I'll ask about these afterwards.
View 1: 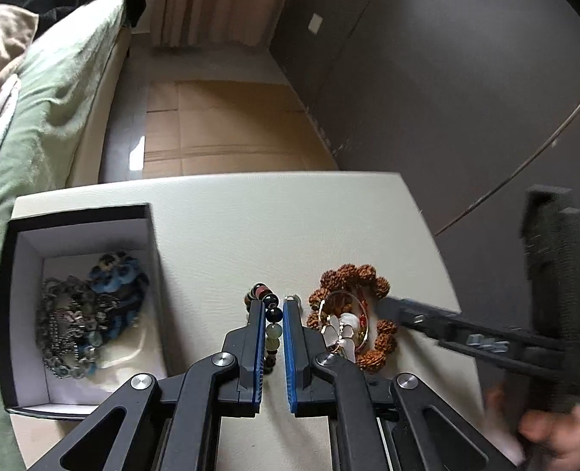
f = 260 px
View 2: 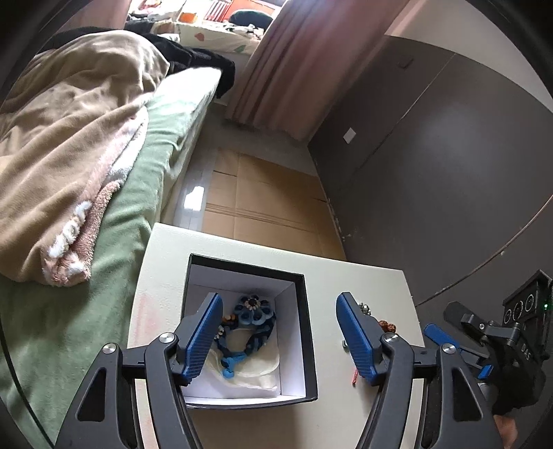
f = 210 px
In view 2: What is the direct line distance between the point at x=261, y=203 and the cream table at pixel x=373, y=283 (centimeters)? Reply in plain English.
75.5 cm or so.
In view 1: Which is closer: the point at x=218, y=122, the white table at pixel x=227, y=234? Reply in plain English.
The white table at pixel x=227, y=234 is nearer the lens.
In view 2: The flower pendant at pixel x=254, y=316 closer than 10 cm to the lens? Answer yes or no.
No
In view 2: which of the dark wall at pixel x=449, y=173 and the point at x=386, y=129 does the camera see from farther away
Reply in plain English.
Looks like the point at x=386, y=129.
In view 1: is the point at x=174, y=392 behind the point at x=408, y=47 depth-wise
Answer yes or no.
No
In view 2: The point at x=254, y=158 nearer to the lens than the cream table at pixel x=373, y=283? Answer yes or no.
No
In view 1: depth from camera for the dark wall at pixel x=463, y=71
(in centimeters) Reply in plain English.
The dark wall at pixel x=463, y=71 sits about 45.4 cm away.
